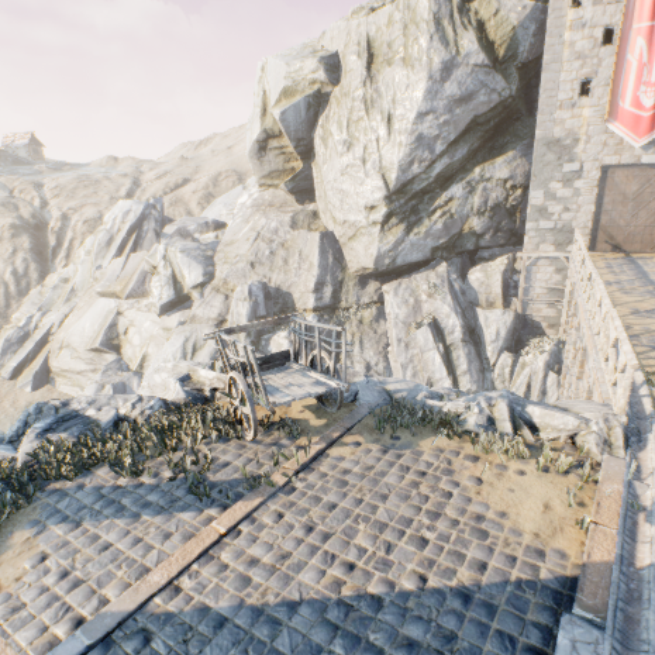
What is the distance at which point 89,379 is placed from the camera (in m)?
30.4

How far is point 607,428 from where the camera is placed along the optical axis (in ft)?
21.9

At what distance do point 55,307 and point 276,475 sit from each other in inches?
1418

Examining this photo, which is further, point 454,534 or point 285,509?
point 285,509

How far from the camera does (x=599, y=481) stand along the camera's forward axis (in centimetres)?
570

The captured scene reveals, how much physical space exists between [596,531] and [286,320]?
5918mm

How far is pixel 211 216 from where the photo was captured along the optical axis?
136ft

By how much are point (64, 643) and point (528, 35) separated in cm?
2792

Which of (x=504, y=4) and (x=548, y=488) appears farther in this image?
(x=504, y=4)

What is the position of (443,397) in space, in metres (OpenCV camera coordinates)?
(2.14, 1.32, 8.14)

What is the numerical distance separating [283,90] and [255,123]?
3870 mm

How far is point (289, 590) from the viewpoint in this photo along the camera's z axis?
458 centimetres

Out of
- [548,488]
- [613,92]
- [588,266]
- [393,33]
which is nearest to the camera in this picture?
[548,488]

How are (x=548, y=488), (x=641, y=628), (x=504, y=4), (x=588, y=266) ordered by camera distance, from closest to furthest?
1. (x=641, y=628)
2. (x=548, y=488)
3. (x=588, y=266)
4. (x=504, y=4)

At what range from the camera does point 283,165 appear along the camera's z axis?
3292cm

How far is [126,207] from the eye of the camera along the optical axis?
38.3 m

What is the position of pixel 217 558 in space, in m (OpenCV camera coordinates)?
(-1.28, 2.71, 5.09)

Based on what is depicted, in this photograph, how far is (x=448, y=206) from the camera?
2506 cm

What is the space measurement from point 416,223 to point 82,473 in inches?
871

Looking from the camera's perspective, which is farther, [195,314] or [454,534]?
[195,314]

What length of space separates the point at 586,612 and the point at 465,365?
67.5 ft

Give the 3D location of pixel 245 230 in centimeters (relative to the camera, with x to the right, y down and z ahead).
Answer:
(-561, -661, 3241)

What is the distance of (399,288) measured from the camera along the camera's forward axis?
2639 centimetres
